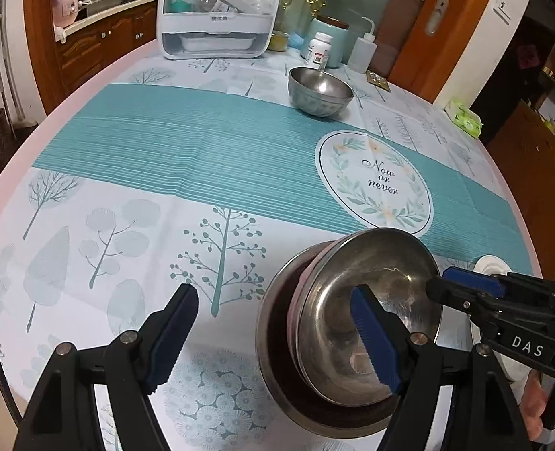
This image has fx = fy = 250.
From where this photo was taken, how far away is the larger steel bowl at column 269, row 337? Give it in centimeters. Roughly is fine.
about 14 centimeters

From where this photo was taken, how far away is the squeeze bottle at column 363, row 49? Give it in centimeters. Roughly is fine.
about 54 centimeters

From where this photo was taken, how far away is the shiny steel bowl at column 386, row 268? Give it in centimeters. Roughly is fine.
about 16 centimeters

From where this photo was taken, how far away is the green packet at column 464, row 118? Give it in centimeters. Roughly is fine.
about 60 centimeters

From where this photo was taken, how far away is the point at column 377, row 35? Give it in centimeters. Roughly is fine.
about 56 centimeters

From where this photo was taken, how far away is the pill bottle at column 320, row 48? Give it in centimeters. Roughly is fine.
about 44 centimeters

